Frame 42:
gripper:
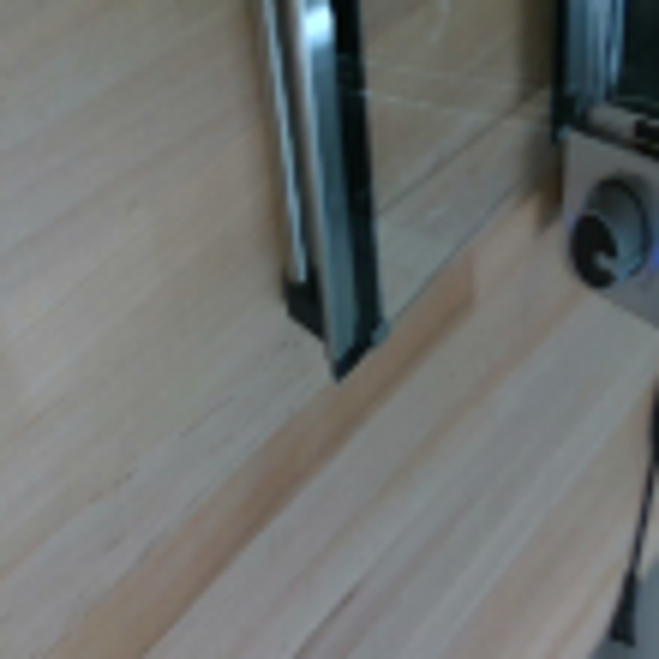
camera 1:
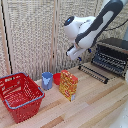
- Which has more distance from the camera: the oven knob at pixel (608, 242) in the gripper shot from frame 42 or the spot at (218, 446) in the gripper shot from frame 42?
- the oven knob at pixel (608, 242) in the gripper shot from frame 42
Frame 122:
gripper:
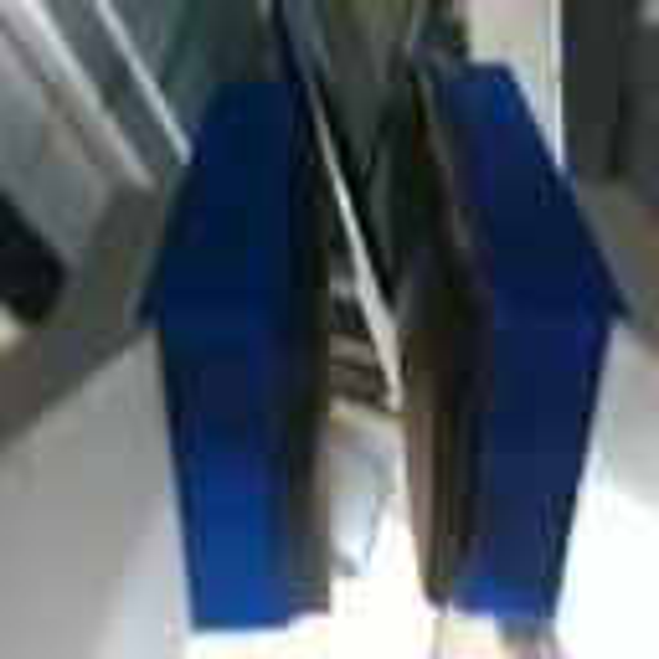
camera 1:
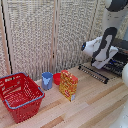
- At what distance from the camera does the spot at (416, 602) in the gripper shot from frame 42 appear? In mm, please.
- ~475 mm
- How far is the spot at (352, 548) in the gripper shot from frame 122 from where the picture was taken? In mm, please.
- ~172 mm
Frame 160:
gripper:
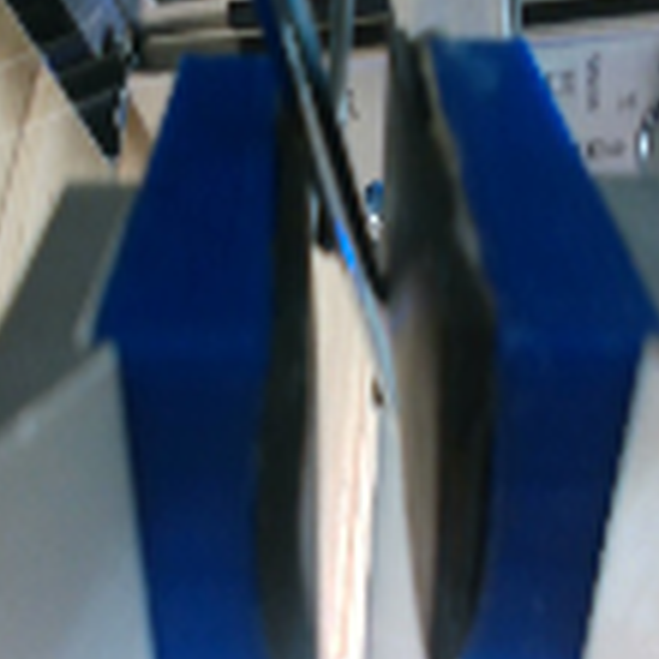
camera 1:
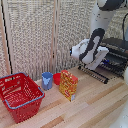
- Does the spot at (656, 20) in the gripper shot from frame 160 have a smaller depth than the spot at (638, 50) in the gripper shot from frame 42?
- yes
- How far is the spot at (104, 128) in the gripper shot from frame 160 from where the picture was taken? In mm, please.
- ~217 mm
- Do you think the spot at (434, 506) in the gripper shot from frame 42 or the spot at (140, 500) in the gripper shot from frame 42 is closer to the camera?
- the spot at (140, 500) in the gripper shot from frame 42
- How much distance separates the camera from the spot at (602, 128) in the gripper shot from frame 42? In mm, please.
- ~406 mm
